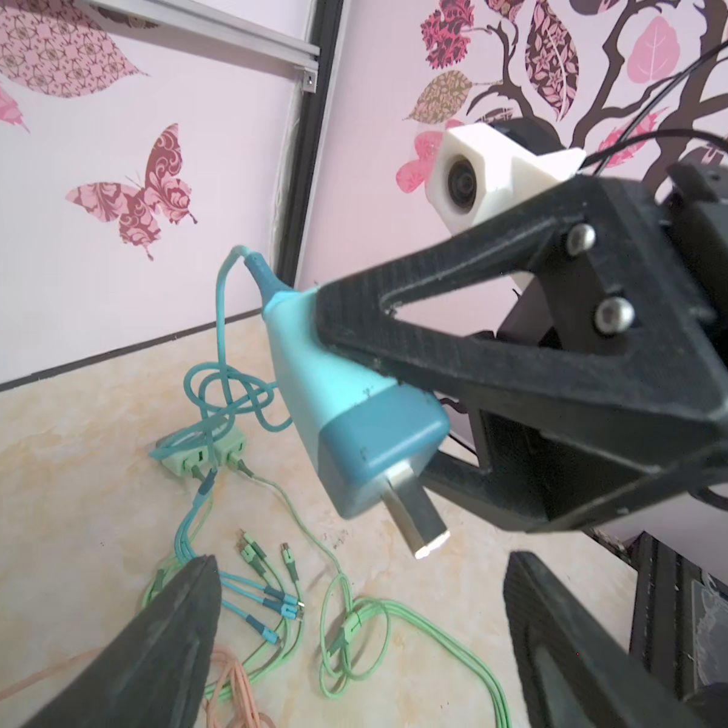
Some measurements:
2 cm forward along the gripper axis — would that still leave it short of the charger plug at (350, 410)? No.
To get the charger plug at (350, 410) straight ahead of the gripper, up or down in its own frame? Up.
